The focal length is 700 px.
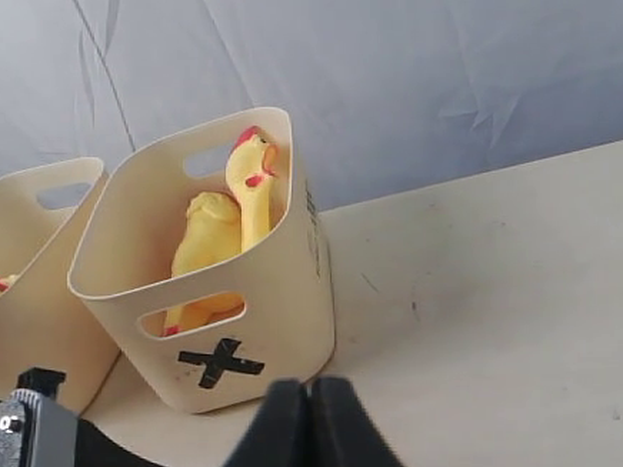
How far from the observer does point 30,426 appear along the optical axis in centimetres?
30.3

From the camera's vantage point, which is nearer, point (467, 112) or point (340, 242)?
point (340, 242)

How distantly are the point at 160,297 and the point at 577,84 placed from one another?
1.772ft

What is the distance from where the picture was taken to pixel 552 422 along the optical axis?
0.457 meters

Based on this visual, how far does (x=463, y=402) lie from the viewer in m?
0.494

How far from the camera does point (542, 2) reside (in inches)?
28.79

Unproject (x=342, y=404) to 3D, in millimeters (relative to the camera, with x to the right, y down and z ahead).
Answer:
(5, 25, 104)

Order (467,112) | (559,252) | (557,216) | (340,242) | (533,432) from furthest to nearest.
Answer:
(467,112) > (340,242) > (557,216) > (559,252) > (533,432)

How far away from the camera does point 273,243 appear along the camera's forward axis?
18.91 inches

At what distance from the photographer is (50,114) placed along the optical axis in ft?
2.994

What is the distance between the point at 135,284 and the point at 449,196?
31.9cm

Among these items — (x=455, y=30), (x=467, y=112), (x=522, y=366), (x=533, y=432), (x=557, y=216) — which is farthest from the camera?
(x=467, y=112)

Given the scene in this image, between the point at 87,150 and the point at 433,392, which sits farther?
the point at 87,150

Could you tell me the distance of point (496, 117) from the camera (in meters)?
0.821

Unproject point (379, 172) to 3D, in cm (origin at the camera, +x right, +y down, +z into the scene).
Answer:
(8.6, -7.8, 89.3)

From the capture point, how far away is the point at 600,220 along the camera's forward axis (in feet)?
1.976

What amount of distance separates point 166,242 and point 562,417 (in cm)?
39.9

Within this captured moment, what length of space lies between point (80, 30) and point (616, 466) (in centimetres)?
71.3

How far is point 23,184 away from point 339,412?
0.737m

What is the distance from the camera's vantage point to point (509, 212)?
2.148 feet

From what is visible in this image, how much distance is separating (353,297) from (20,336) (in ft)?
0.911

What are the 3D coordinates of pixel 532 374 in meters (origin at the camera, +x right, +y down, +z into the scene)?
(0.154, 0.099, 0.493)

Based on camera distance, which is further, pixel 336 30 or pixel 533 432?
pixel 336 30
